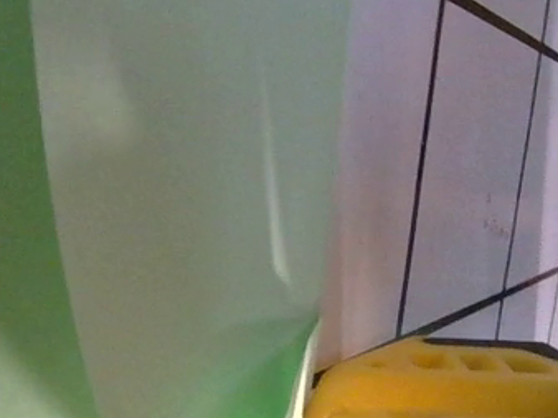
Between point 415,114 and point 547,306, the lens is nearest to point 415,114.
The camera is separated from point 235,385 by 12.9 cm.
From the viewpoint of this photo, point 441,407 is 15.0 cm away.
